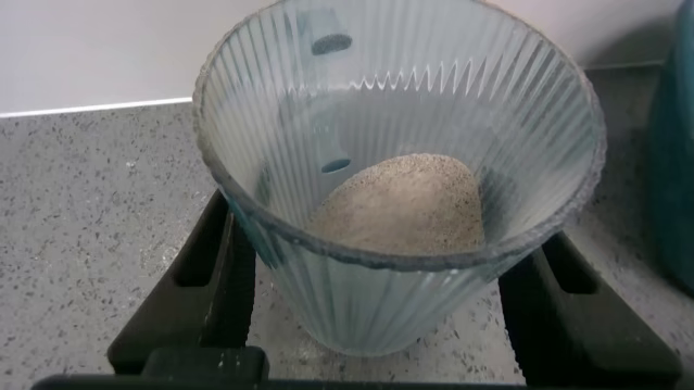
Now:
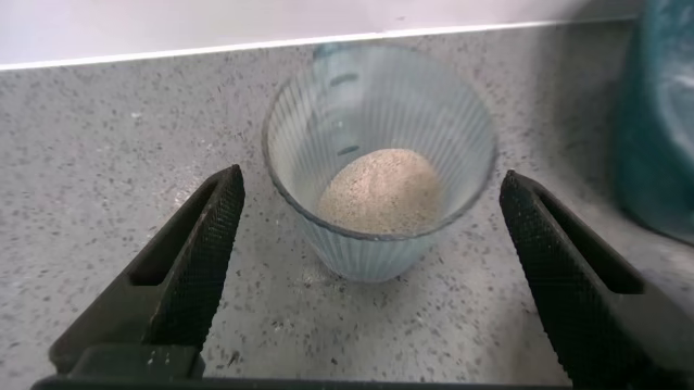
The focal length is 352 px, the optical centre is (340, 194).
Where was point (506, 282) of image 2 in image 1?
hidden
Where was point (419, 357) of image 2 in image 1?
out of view
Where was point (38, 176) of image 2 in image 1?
[21, 229]
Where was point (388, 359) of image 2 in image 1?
out of view
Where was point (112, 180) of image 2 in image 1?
[98, 235]
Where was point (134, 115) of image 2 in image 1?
[128, 164]
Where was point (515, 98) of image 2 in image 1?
hidden
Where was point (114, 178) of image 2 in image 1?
[100, 232]
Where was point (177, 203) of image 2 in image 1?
[164, 261]
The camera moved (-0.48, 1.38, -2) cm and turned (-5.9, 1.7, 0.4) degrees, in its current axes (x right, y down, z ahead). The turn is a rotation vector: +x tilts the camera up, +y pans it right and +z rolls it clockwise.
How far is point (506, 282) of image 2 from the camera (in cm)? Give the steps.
Match in image 1: hidden, so can't triangulate
Estimated depth ≈ 20.4 cm
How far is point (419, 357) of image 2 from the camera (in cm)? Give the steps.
Match in image 1: out of view, so can't triangulate
Estimated depth ≈ 18.8 cm
